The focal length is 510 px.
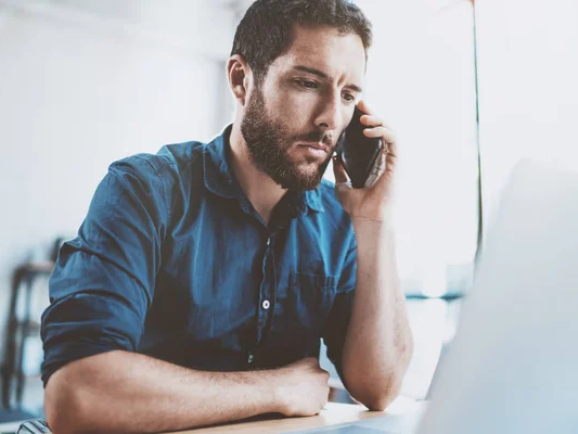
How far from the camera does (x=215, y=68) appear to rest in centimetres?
281

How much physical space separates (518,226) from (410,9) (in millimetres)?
1929

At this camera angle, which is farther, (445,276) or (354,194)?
(445,276)

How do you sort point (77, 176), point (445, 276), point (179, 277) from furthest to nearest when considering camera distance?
point (77, 176) → point (445, 276) → point (179, 277)

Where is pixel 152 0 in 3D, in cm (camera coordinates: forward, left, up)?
(331, 88, 140)

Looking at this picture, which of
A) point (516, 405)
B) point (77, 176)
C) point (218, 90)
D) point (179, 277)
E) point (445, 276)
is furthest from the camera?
point (77, 176)

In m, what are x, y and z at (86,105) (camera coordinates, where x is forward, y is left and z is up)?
(3.15, 1.24, 0.68)

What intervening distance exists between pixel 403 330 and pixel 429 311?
0.72m

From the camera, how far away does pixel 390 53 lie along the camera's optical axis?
1999 mm

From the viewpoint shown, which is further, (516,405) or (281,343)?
(281,343)

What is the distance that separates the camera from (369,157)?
110cm

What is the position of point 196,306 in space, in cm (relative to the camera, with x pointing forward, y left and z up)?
(95, 17, -17)

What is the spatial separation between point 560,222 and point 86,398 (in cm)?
62

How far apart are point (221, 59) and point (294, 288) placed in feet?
6.62

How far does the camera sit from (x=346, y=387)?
0.99m

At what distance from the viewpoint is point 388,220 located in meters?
1.06

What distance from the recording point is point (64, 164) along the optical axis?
307 cm

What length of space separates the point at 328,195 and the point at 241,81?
341mm

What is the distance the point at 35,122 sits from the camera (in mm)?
3279

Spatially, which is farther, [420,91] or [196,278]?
[420,91]

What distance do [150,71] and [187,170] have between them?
226cm

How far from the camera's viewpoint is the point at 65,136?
309 centimetres

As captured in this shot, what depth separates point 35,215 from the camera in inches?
123
